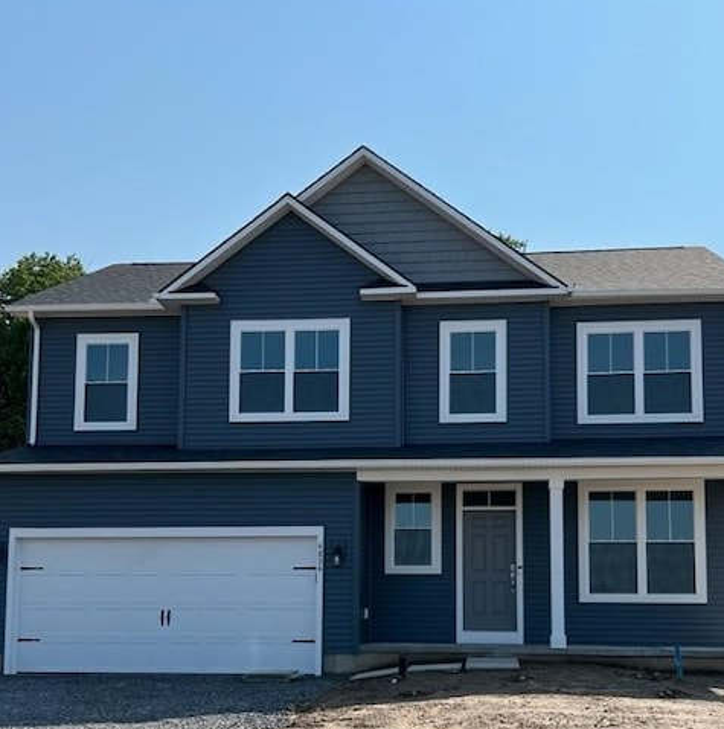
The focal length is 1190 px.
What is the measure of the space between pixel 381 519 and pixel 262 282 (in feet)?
12.7

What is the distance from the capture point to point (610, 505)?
16902 mm

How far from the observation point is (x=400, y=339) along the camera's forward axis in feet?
56.4

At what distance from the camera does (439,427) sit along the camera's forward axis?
17.2 meters

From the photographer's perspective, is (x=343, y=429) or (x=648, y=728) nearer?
(x=648, y=728)

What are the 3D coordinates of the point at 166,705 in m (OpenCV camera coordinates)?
(-2.10, 3.68, 12.92)

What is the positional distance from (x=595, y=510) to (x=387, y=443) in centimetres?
310

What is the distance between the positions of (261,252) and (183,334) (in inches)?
65.9

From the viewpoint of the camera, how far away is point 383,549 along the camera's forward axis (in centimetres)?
1743

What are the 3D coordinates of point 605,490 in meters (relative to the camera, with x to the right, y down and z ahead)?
(3.47, 1.79, 16.90)

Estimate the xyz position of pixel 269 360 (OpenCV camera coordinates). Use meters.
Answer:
(-1.35, -0.06, 17.35)

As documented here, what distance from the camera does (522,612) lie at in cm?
1689

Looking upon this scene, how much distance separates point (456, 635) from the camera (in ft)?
55.7

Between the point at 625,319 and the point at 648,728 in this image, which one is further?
the point at 625,319

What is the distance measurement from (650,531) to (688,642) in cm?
158

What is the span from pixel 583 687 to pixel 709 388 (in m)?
5.44

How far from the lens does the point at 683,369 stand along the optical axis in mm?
17103

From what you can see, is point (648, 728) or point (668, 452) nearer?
point (648, 728)

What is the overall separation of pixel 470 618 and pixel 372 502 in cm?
217

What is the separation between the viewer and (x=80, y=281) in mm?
19623

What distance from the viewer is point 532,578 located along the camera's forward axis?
17.0 m
